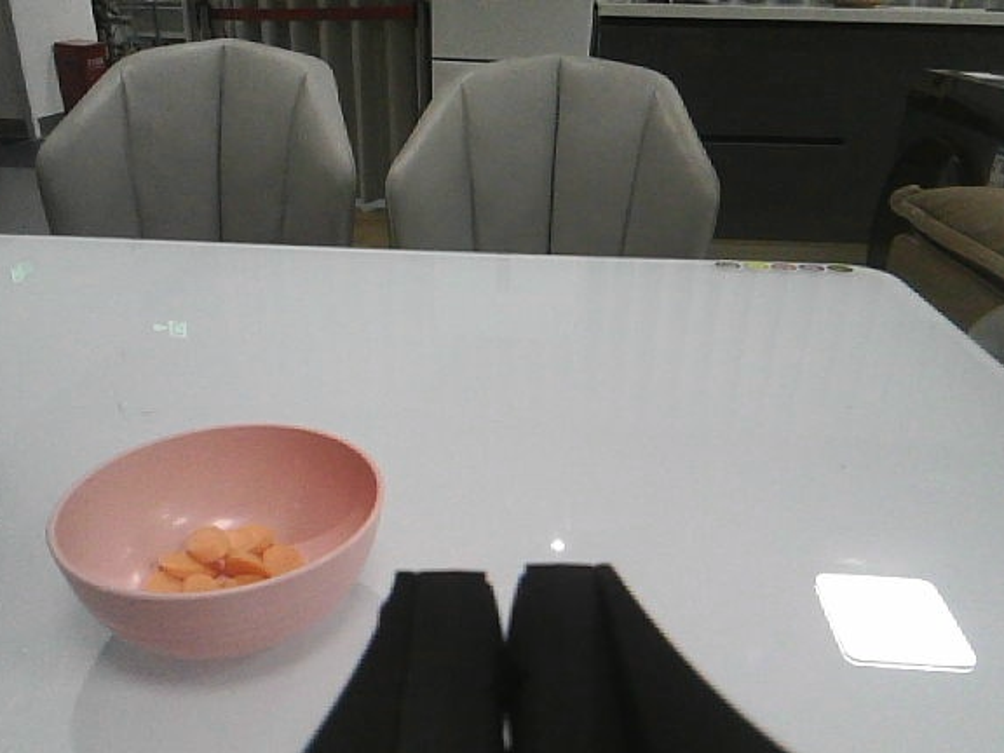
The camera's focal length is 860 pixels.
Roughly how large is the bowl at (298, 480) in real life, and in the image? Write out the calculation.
Real span: about 12.2 cm
Opposite edges: (68, 580), (380, 502)
Span in pixels = sqrt((380 - 68)^2 + (580 - 502)^2) = 322 px
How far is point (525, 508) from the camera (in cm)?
46.7
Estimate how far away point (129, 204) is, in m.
1.351
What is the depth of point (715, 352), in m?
0.675
